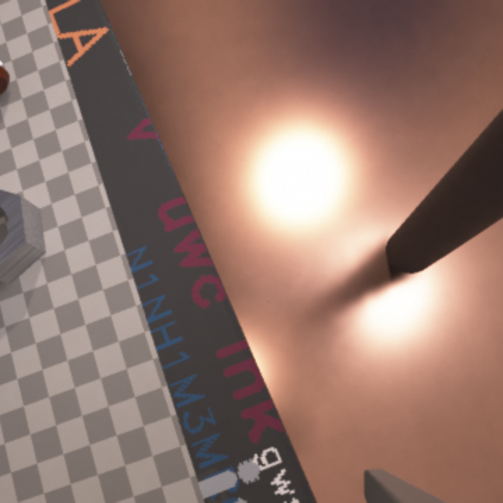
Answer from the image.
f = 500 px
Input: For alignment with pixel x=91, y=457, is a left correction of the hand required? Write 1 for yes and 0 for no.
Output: 1
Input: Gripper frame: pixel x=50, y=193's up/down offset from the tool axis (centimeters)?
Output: 6.2 centimeters up
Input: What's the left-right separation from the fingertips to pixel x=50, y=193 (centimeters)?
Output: 5.1 centimeters left
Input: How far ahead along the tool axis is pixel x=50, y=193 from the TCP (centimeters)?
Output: 10.9 centimeters
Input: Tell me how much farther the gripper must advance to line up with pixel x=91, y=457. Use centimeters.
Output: 7.3 centimeters
